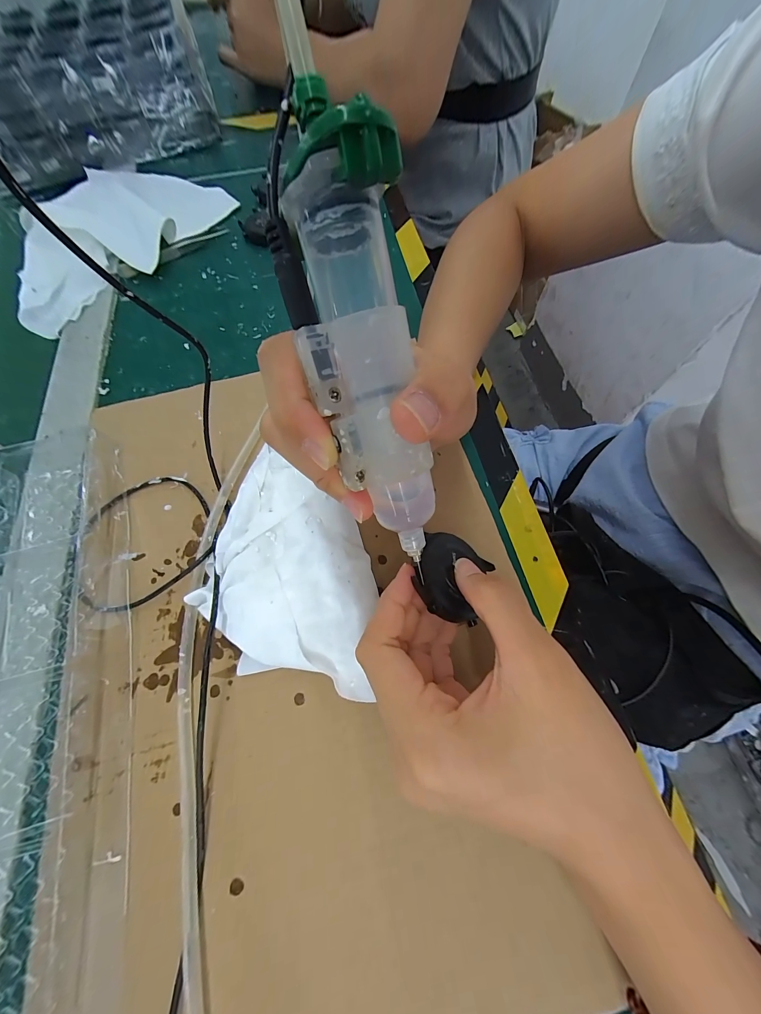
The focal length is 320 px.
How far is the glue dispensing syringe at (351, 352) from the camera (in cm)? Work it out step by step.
Edge pixels: (371, 103), (420, 572)
True size ≈ 15.0 cm
Size in pixels = √((420 − 371)² + (572 − 103)²) = 472 px
Distance = focal length × true size ÷ size in pixels = 320 × 15.0 ÷ 472 = 10.2 cm
